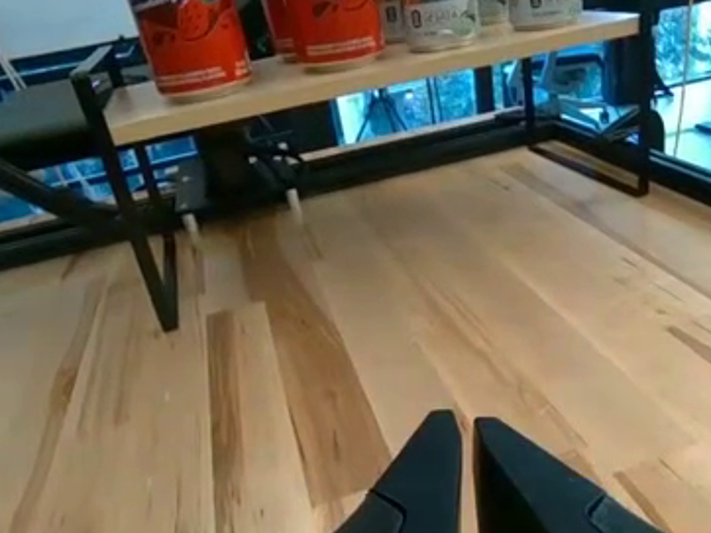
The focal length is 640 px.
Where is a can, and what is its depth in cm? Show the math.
Position in the image: (181, 34)
Opposite edges: (142, 42), (239, 18)
Apparent span = √((239 - 142)² + (42 - 18)²) = 100 px
True span ≈ 6.4 cm
Depth = focal length × true span / apparent span = 640 × 6.4 / 100 = 41.0 cm
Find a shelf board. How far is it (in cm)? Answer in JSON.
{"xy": [146, 118], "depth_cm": 39.9}
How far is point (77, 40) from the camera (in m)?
2.816
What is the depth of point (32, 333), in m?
0.496
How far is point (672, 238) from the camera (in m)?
0.479
